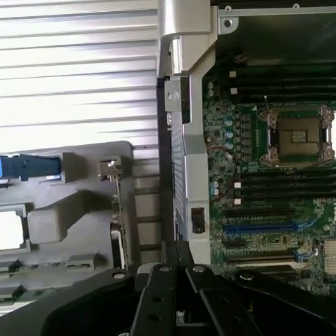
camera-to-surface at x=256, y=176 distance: 365 mm.
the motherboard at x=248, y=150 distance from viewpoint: 359 mm.
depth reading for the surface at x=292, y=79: 363 mm.
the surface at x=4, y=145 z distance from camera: 356 mm.
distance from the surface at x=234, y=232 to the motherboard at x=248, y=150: 107 mm.
